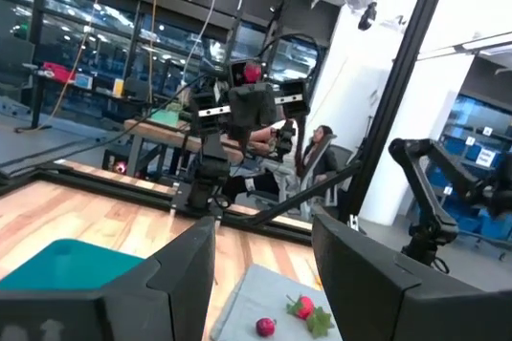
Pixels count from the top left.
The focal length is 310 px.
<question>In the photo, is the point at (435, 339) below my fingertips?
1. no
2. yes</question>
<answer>2</answer>
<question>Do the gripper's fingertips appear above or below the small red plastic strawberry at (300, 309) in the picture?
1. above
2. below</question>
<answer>1</answer>
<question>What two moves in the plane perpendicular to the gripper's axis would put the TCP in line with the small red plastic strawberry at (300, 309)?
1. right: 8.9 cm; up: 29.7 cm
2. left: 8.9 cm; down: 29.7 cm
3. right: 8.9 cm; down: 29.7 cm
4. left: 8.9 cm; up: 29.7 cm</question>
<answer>3</answer>
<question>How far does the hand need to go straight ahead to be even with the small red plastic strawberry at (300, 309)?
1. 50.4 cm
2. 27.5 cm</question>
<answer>2</answer>
